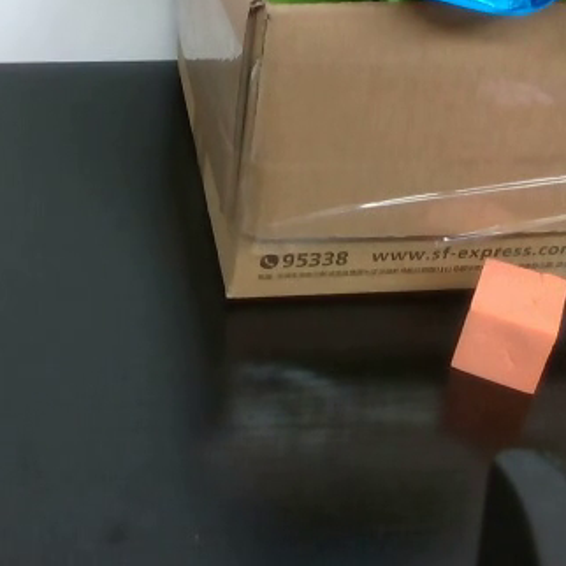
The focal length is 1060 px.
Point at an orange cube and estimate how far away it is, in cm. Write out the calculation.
Pixel: (512, 327)
Edge pixels: (494, 380), (530, 272)
Size in pixels = sqrt((530 - 494)**2 + (380 - 272)**2) = 114 px
Actual size ~ 5.0 cm
Depth = focal length * actual size / size in pixels = 1060 * 5.0 / 114 = 46.5 cm
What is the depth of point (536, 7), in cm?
38.6
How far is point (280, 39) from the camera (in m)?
0.402
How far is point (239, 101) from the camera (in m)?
0.435
